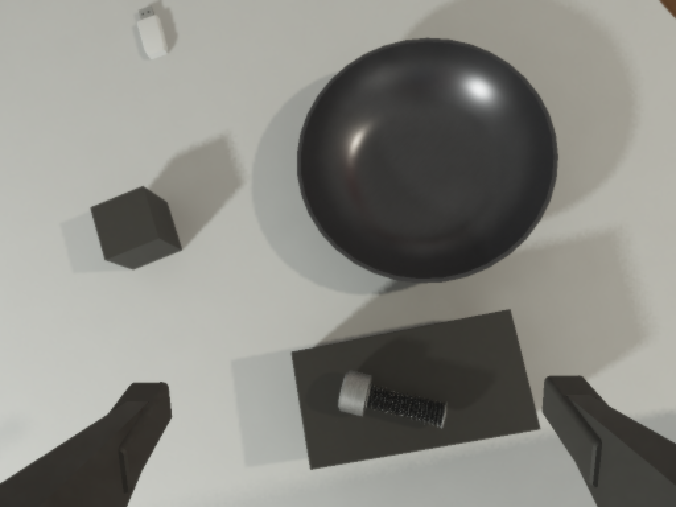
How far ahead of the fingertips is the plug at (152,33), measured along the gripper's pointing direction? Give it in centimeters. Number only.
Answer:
38.6
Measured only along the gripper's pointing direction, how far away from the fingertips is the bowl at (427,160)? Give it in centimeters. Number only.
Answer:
31.3
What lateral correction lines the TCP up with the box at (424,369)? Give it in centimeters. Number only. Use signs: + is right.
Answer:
+4.8
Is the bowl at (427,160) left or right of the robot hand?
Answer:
right
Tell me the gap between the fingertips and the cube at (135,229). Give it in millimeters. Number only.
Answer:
316
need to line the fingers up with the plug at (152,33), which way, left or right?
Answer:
left
